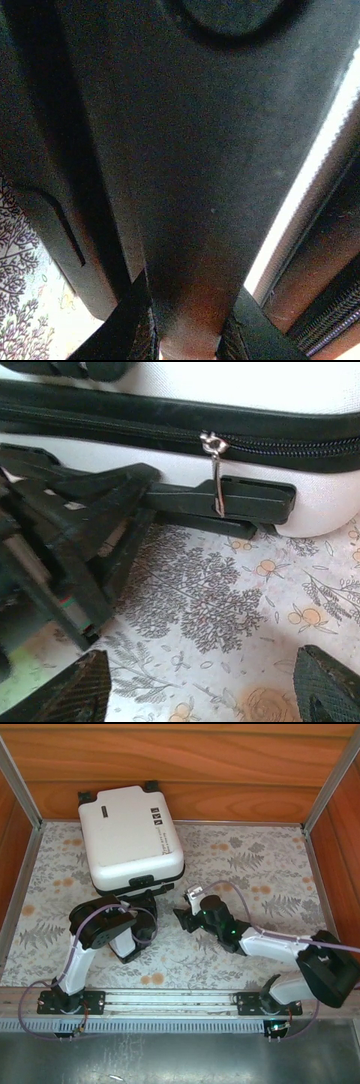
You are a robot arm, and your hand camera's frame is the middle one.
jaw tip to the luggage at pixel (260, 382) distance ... 0.11 metres
